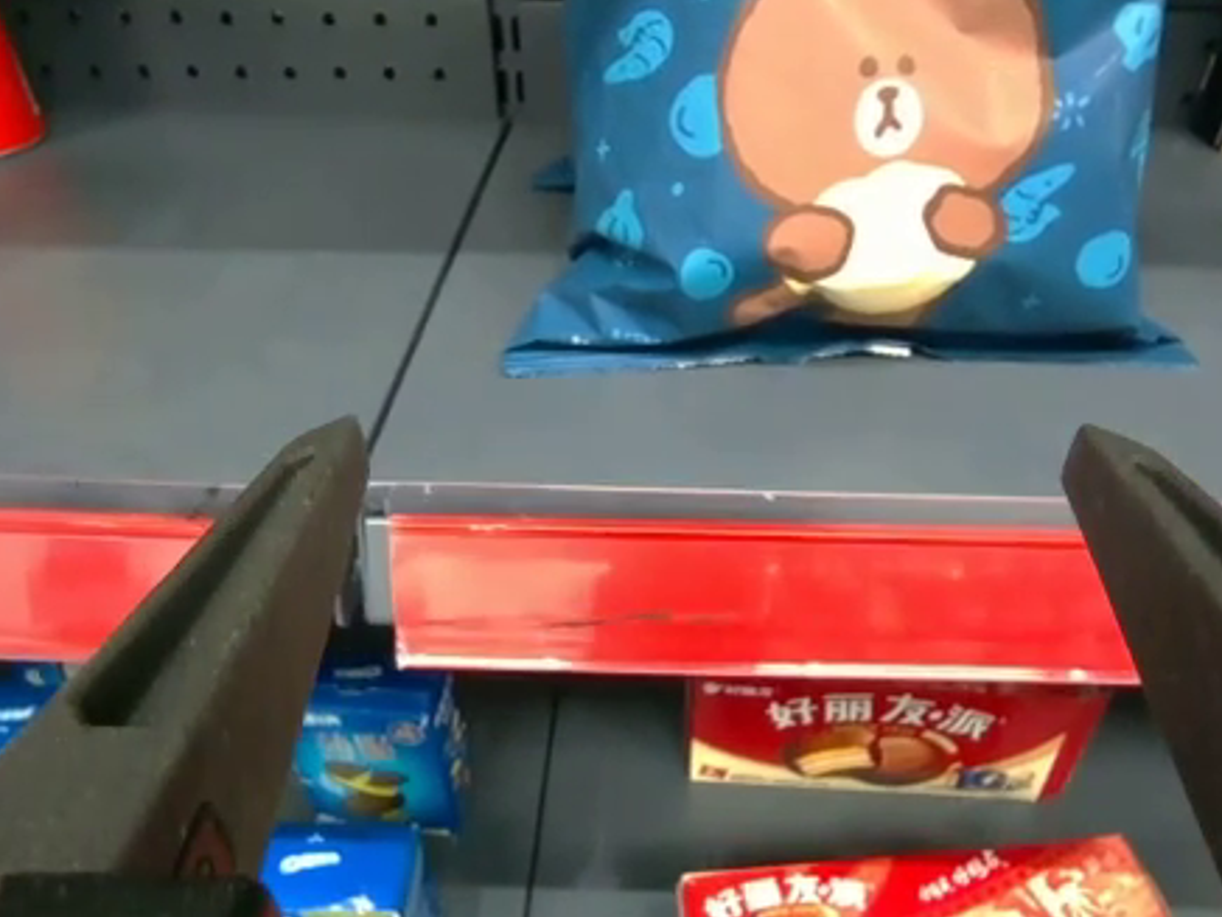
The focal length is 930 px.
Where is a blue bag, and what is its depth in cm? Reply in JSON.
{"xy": [864, 138], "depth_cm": 26.5}
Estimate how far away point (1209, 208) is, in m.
0.39
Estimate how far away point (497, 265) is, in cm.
34.0
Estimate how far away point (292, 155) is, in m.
0.42
